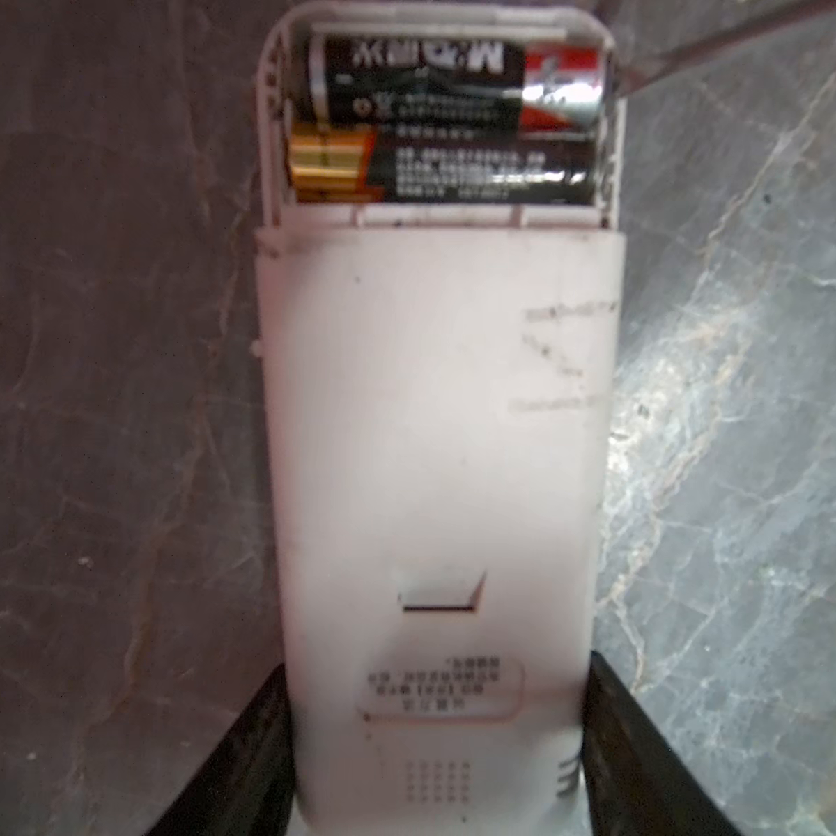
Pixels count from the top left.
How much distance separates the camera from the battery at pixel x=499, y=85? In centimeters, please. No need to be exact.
7
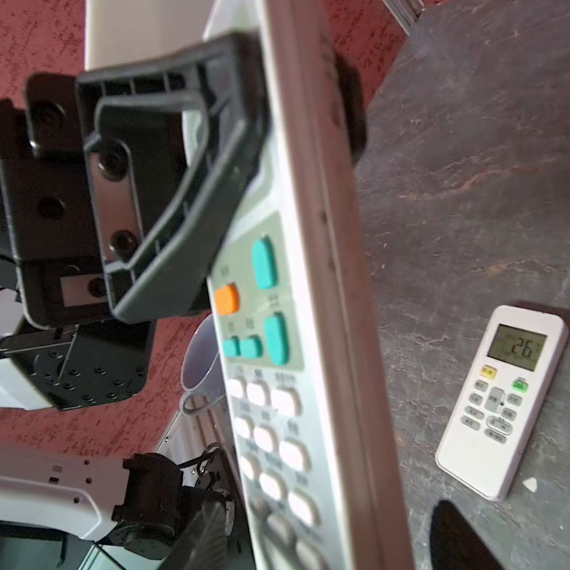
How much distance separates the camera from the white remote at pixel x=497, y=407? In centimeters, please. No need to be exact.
28
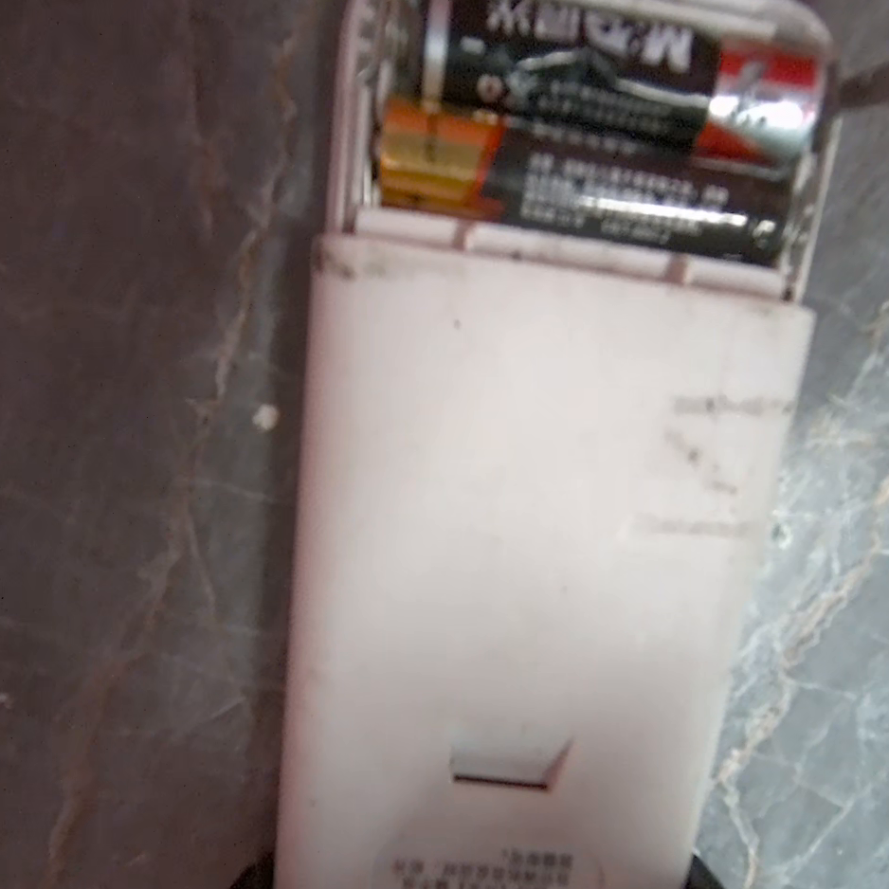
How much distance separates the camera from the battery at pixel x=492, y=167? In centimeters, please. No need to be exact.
7
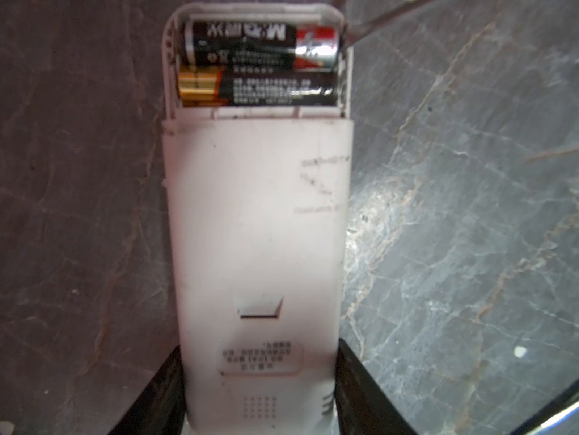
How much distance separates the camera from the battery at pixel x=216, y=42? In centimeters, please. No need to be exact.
7
